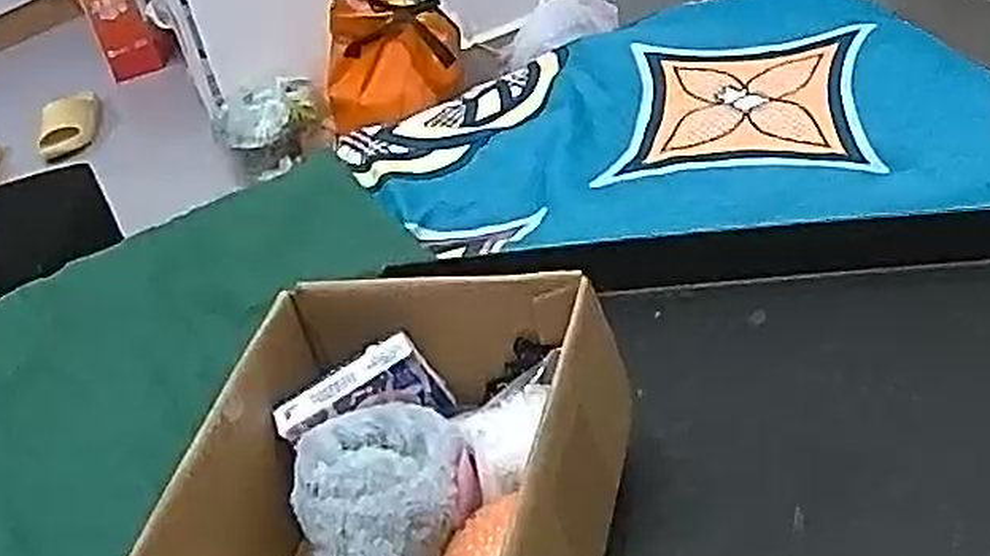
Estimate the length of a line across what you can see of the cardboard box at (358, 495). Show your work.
True size: about 17.9 cm
Edge pixels: (176, 466), (609, 535)
Size in pixels = sqrt((609 - 176)^2 + (535 - 466)^2) = 438 px
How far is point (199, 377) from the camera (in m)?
0.69
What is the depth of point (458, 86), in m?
1.63
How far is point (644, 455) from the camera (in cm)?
55.9
